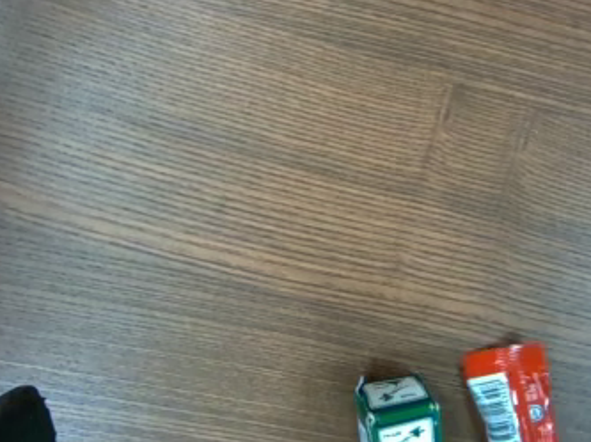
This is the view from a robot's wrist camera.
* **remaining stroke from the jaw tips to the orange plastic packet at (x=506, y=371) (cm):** 12.2
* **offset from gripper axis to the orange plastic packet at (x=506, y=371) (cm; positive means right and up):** 7.2, -9.8
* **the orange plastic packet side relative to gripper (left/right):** right
